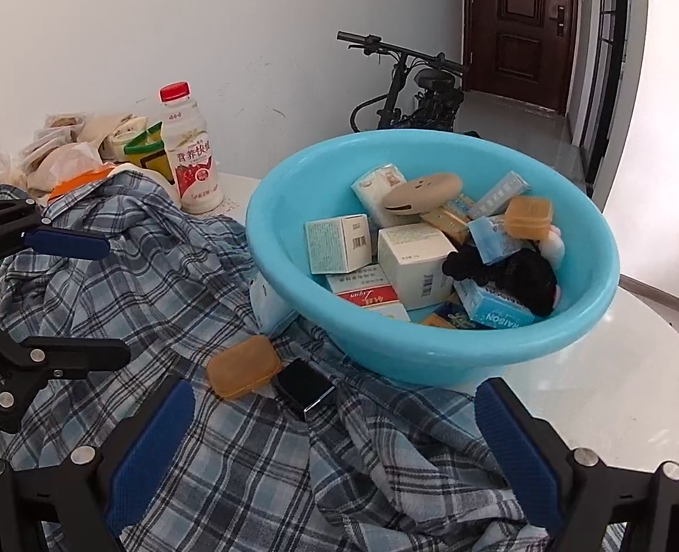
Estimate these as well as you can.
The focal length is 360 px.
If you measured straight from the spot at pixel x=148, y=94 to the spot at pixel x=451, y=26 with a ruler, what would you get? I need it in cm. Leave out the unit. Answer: 308.9
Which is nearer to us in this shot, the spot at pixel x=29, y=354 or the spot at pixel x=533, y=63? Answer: spot at pixel x=29, y=354
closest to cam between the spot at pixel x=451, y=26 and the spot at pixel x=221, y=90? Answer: spot at pixel x=221, y=90
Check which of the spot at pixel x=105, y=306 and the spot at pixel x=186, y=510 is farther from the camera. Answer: spot at pixel x=105, y=306
